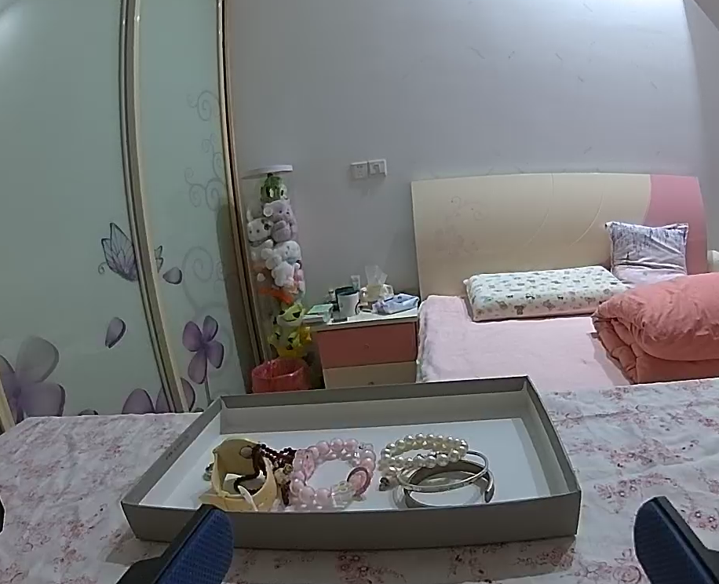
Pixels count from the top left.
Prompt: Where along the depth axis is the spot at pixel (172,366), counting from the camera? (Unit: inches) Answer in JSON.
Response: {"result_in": 66.5}

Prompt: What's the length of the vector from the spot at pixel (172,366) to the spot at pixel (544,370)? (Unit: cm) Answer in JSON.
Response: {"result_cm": 128.7}

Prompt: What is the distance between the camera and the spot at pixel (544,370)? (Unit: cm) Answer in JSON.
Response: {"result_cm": 131.4}

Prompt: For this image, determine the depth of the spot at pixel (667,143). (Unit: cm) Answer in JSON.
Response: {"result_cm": 203.1}

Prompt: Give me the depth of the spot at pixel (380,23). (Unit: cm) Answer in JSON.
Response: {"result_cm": 217.5}

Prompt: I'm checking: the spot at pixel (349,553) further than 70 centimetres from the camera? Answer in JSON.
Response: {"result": false}

